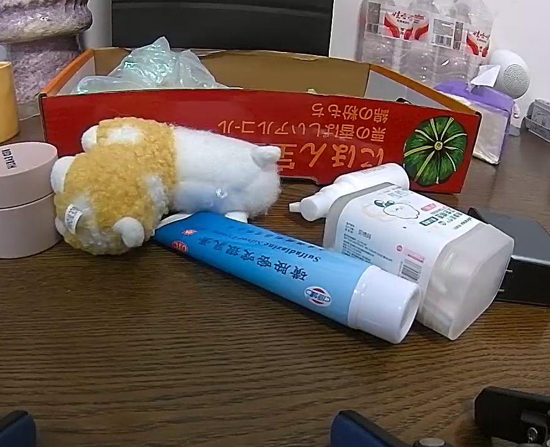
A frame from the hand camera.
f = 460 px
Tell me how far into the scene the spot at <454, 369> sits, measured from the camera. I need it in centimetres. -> Its depth is about 18.5 centimetres.
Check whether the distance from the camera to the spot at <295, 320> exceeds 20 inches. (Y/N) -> N
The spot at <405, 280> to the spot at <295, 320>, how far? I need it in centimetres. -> It comes to 5.2 centimetres.
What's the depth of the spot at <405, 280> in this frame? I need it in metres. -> 0.187 metres.
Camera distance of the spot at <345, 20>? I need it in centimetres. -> It's roughly 62.1 centimetres from the lens.
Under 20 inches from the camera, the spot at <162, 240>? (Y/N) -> Y
